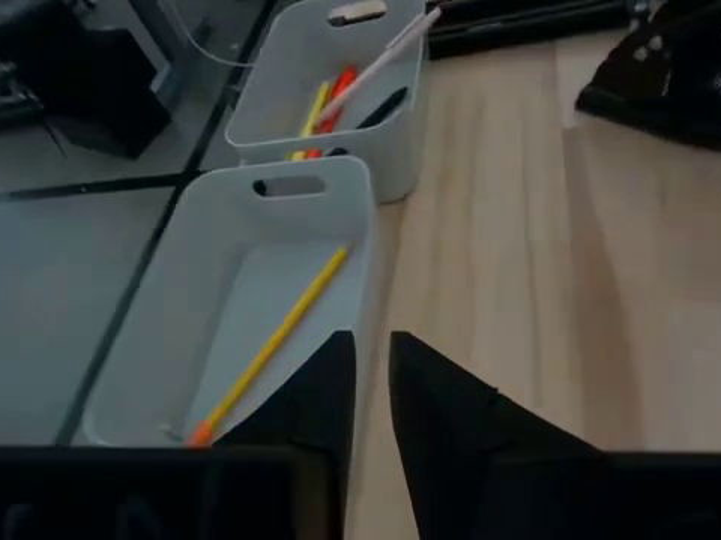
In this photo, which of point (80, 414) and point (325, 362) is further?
point (80, 414)

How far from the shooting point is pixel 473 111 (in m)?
0.419

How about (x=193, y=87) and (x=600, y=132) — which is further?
(x=193, y=87)

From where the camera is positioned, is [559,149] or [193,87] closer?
[559,149]

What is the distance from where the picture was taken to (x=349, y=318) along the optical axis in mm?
334

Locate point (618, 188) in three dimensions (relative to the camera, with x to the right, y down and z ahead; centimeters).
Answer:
(17.3, -5.5, 33.7)

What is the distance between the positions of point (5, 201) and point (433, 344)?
8.435 ft

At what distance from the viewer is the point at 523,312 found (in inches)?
12.03

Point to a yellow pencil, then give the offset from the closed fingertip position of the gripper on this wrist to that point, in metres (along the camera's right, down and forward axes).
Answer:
[280,338], offset (-0.060, 0.027, 0.224)

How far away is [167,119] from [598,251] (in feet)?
7.167

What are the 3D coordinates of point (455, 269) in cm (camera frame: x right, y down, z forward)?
(6.5, 0.0, 33.7)

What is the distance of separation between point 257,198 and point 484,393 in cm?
30.5

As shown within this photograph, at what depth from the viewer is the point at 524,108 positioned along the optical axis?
1.324ft

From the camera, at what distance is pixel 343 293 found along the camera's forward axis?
34.8cm

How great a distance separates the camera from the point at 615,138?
36.1cm

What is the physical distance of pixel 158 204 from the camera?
6.014 ft

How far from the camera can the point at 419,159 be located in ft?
1.277

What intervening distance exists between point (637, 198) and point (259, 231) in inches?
10.62
